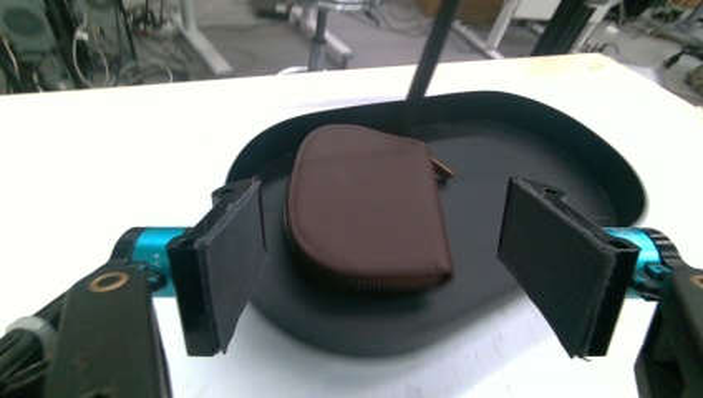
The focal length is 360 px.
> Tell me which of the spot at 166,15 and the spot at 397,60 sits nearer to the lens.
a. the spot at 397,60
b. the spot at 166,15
b. the spot at 166,15
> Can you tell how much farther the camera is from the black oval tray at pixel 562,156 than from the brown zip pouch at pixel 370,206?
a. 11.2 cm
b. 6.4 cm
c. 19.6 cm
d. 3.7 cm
a. 11.2 cm
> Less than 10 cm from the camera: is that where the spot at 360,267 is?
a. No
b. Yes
a. No
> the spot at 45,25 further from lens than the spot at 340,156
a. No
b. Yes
b. Yes
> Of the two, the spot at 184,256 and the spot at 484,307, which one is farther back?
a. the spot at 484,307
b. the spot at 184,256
a. the spot at 484,307
